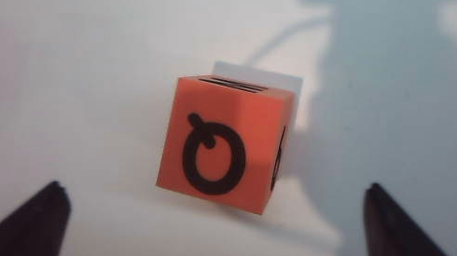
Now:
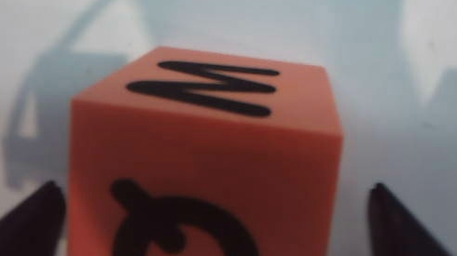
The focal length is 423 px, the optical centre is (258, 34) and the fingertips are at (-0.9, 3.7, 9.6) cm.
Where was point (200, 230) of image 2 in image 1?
[222, 138]
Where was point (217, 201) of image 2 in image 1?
[230, 122]
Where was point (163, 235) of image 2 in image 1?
[206, 140]
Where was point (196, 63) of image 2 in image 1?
[230, 81]
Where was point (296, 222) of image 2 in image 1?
[263, 136]
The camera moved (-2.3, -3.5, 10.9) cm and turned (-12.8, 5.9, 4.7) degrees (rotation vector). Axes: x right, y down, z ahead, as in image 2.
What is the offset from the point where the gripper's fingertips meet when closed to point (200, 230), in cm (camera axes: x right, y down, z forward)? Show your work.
In image 1: (222, 138)
Lens distortion: small
Without the rotation = (222, 138) rotated by (12.8, -5.9, -4.7) degrees = (184, 47)
Disparity in y = 47 - 230 = -183 px
Pixels from centre = 47 - 34 = 13 px
Depth = (focal length * move down - pixels from centre * move ahead) / disparity = (423 * (-3.5) - 13 * 10.9) / (-183) = (-1480.5 - 141.7) / (-183) = -1622.2 / (-183) = 8.9 cm
Right of the camera = (x - centre x) * depth / focal length = (200 - 258) * 8.9 / 423 = -1.2 cm
Down from the camera = (y - centre y) * depth / focal length = (230 - 34) * 8.9 / 423 = 4.1 cm
From the fingertips = (right, down, depth) - fingertips = (-1.2, 4.1, 8.9) - (-0.9, 3.7, 9.6) = (-0.3, 0.4, -0.7) cm
Is that point where the fingertips would close? yes
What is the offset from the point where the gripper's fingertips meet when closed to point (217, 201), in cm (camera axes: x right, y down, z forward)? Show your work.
In image 1: (230, 122)
Lens distortion: small
Without the rotation = (230, 122) rotated by (12.8, -5.9, -4.7) degrees = (190, 30)
Disparity in y = 30 - 201 = -171 px
Pixels from centre = 30 - 34 = -4 px
Depth = (focal length * move down - pixels from centre * move ahead) / disparity = (423 * (-3.5) - (-4) * 10.9) / (-171) = (-1480.5 - (-43.6)) / (-171) = -1436.9 / (-171) = 8.4 cm
Right of the camera = (x - centre x) * depth / focal length = (217 - 258) * 8.4 / 423 = -0.8 cm
Down from the camera = (y - centre y) * depth / focal length = (201 - 34) * 8.4 / 423 = 3.3 cm
From the fingertips = (right, down, depth) - fingertips = (-0.8, 3.3, 8.4) - (-0.9, 3.7, 9.6) = (0.1, -0.4, -1.2) cm
Is that point where the fingertips would close? yes
